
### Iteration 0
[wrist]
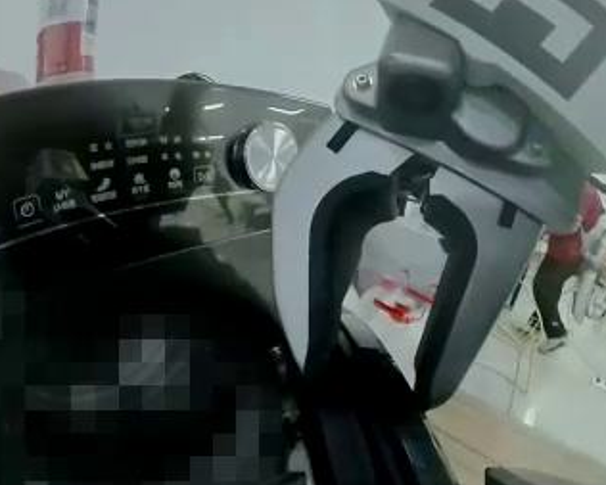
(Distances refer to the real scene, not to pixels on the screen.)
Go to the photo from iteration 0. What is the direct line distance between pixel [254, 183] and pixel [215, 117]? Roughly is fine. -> approx. 7 centimeters
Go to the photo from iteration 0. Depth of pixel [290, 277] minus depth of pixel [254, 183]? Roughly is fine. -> approx. -15 centimeters

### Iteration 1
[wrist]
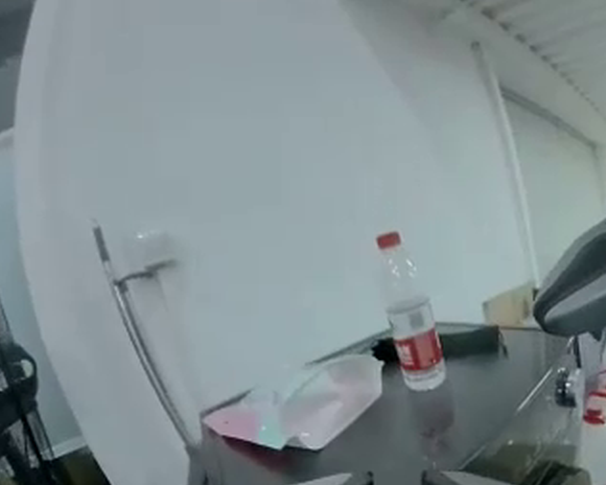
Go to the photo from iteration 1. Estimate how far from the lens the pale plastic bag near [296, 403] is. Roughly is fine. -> approx. 31 centimeters
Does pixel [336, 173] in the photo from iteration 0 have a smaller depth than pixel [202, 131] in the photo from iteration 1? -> yep
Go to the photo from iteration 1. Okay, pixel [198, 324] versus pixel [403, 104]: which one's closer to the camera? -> pixel [198, 324]
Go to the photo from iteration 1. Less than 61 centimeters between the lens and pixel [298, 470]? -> yep
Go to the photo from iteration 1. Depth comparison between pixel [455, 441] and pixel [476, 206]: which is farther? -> pixel [476, 206]
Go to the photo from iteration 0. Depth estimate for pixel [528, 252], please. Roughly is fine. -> approx. 10 centimeters
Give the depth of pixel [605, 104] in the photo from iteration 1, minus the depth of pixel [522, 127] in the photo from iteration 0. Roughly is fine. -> 231 centimeters
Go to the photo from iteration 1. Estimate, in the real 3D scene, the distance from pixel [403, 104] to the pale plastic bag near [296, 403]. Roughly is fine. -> approx. 137 centimeters
